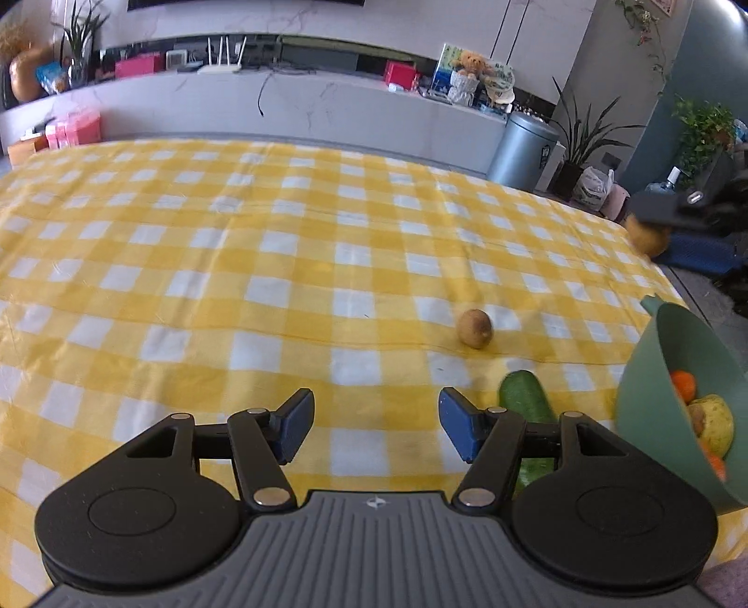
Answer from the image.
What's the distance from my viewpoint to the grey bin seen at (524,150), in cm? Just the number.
135.2

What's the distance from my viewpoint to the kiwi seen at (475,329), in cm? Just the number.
23.8

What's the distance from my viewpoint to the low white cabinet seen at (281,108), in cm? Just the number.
135.3

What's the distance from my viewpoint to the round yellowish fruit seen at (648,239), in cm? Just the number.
12.7

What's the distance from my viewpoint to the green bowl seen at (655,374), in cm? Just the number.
17.2

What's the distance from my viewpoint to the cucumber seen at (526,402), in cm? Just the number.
18.8

